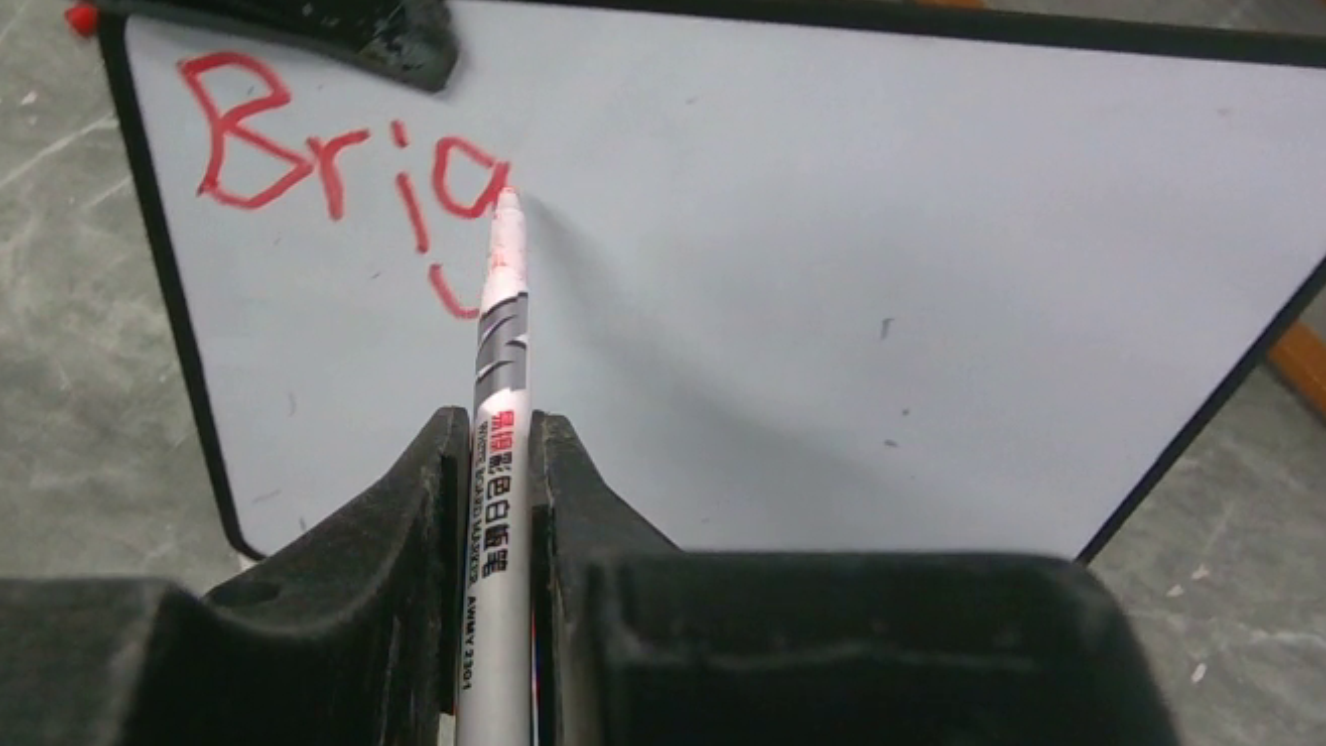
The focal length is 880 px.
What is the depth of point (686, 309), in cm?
22.8
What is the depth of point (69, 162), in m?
0.357
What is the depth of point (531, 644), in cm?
12.0
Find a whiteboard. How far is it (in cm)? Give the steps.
Pixel: (923, 259)
Opposite edges: (165, 274), (1309, 279)
Size in pixels = sqrt((1309 - 165)^2 + (279 - 274)^2) = 1144 px
Actual size ≈ 29.3 cm
Distance = focal length * actual size / size in pixels = 880 * 29.3 / 1144 = 22.5 cm
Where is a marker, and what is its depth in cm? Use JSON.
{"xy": [496, 744], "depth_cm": 11.0}
